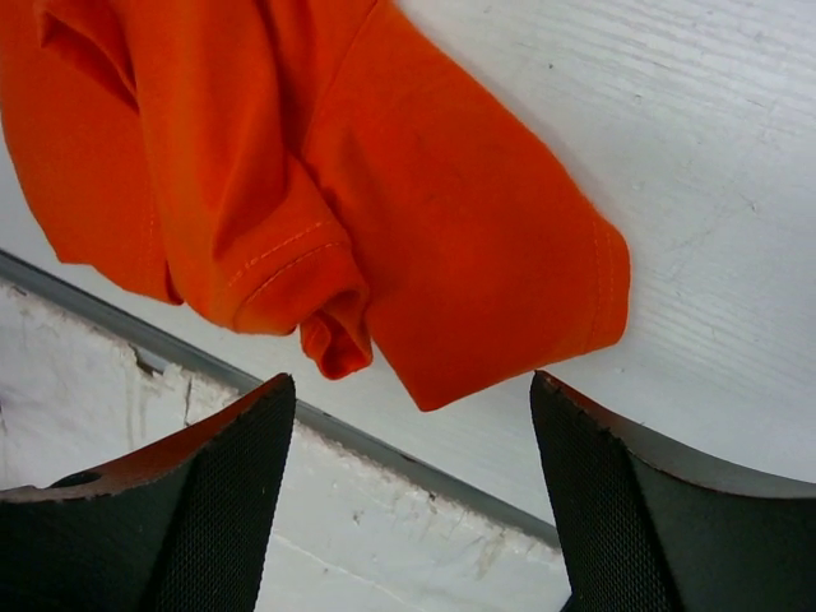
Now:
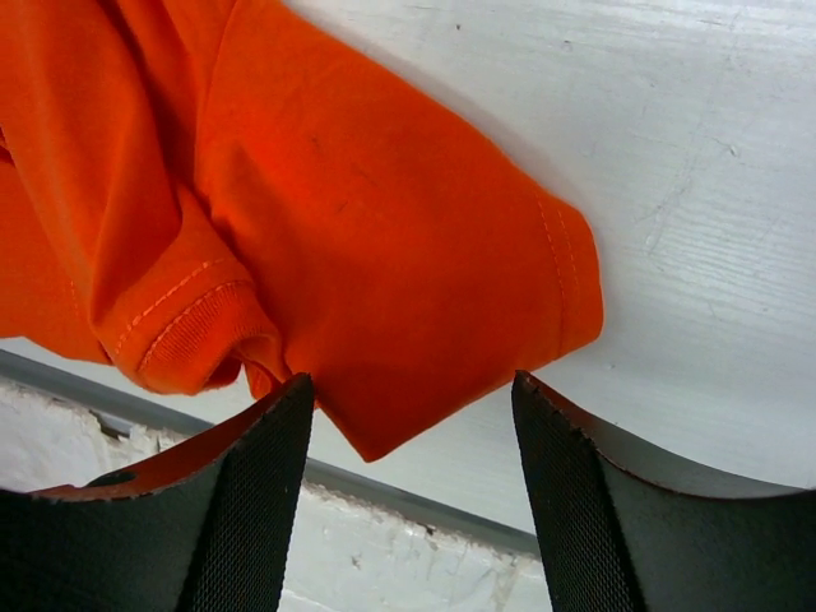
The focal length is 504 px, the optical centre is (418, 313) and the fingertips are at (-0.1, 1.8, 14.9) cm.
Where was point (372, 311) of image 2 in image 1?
[440, 288]
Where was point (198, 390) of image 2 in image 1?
[287, 329]
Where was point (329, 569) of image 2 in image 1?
[329, 521]
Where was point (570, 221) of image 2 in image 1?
[614, 241]
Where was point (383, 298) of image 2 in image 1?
[451, 279]
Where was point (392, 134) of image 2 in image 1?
[484, 144]
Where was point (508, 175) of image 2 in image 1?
[571, 195]
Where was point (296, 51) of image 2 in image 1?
[414, 61]
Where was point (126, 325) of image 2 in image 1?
[245, 264]
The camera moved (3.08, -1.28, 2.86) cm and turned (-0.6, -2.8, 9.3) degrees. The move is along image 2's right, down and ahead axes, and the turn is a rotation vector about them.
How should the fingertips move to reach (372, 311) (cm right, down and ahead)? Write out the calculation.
In image 1: (440, 288)
Lens distortion: small
Without the rotation = (440, 288) rotated by (0.6, 2.8, -9.3) degrees = (460, 277)
Parallax in x = 460 − 372 = 88 px
Pixels from centre = 460 − 418 = 42 px
Depth = (focal length × move right − pixels from centre × move ahead) ÷ parallax = (504 × 3.08 − 42 × 2.86) ÷ 88 = (1552.32 − 120.12) ÷ 88 = 1432.2 ÷ 88 = 16.3 cm
Right of the camera = (x − centre x) × depth ÷ focal length = (372 − 418) × 16.3 ÷ 504 = -1.5 cm
Down from the camera = (y − centre y) × depth ÷ focal length = (311 − 313) × 16.3 ÷ 504 = -0.1 cm
From the fingertips = (right, down, depth) − fingertips = (-1.5, -0.1, 16.3) − (-0.1, 1.8, 14.9) = (-1.4, -1.9, 1.4) cm
Would closing now pinch that exact spot? no
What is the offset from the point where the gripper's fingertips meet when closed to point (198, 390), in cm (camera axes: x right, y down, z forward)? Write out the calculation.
In image 1: (287, 329)
Lens distortion: small
Without the rotation = (287, 329) rotated by (0.6, 2.8, -9.3) degrees = (317, 342)
Parallax in x = 317 − 198 = 119 px
Pixels from centre = 317 − 418 = -101 px
Depth = (focal length × move right − pixels from centre × move ahead) ÷ parallax = (504 × 3.08 − (-101) × 2.86) ÷ 119 = (1552.32 − (-288.86)) ÷ 119 = 1841.18 ÷ 119 = 15.5 cm
Right of the camera = (x − centre x) × depth ÷ focal length = (198 − 418) × 15.5 ÷ 504 = -6.8 cm
Down from the camera = (y − centre y) × depth ÷ focal length = (390 − 313) × 15.5 ÷ 504 = 2.4 cm
From the fingertips = (right, down, depth) − fingertips = (-6.8, 2.4, 15.5) − (-0.1, 1.8, 14.9) = (-6.7, 0.6, 0.6) cm
Would closing now pinch that exact spot? no
